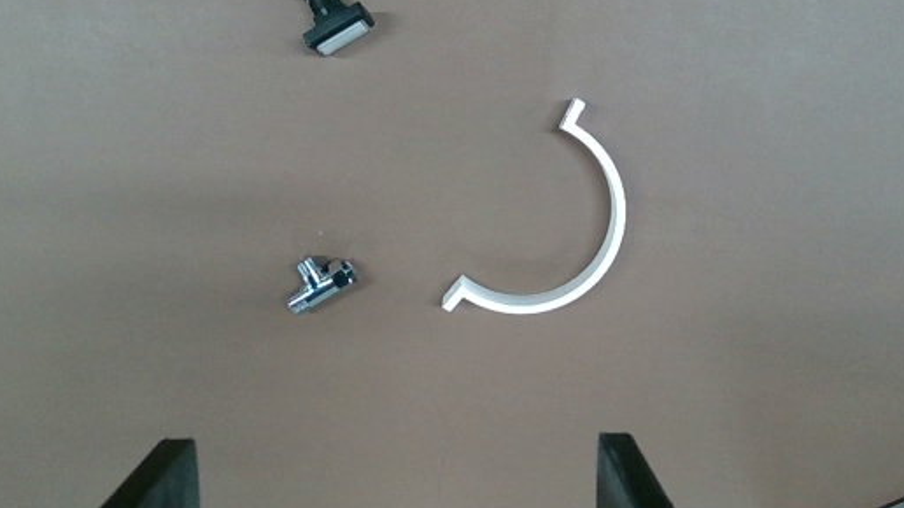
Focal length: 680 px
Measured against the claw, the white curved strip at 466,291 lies right.
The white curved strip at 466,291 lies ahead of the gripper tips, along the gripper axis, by 37 centimetres.
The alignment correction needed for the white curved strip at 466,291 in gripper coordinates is 3 centimetres to the right and 5 centimetres down.
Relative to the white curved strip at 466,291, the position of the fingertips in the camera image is lower.
